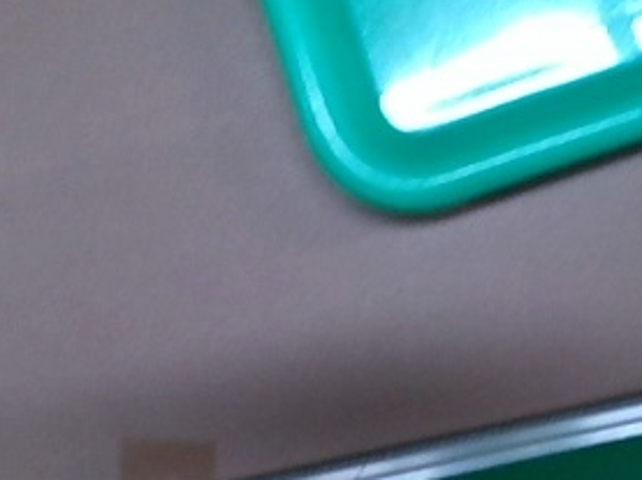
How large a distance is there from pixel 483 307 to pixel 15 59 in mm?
155

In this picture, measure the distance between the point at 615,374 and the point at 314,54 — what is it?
0.12 metres

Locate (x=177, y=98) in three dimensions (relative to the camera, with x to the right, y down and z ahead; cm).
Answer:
(-4.1, -4.0, 26.7)

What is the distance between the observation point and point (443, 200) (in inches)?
9.26

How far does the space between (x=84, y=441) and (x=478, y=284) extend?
0.13 metres

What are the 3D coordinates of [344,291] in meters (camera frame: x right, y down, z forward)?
(0.007, 0.015, 0.262)

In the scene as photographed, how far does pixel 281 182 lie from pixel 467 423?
0.291 feet

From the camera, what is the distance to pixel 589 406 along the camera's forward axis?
0.25 meters

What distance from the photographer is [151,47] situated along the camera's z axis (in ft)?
0.88

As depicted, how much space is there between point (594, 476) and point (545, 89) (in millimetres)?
115

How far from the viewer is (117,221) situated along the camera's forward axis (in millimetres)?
270

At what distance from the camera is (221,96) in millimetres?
266

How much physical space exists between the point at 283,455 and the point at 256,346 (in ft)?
0.11

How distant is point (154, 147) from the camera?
0.881 feet

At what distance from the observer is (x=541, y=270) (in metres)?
0.26

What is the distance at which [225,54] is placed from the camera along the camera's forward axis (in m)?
0.27

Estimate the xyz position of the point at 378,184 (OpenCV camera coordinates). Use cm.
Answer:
(1.5, -1.4, 23.5)

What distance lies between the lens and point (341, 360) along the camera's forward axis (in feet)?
0.86
